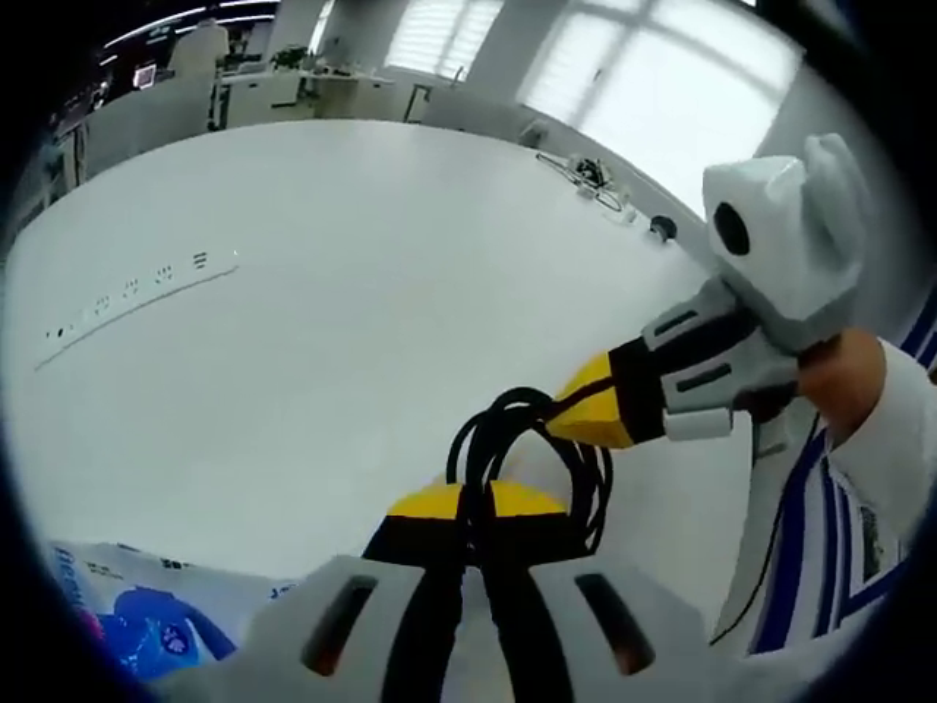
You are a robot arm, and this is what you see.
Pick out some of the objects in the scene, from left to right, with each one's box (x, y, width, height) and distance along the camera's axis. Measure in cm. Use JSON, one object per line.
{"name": "small black object", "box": [574, 158, 34, 31], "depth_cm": 122.2}
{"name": "small black object", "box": [650, 215, 28, 27], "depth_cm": 104.2}

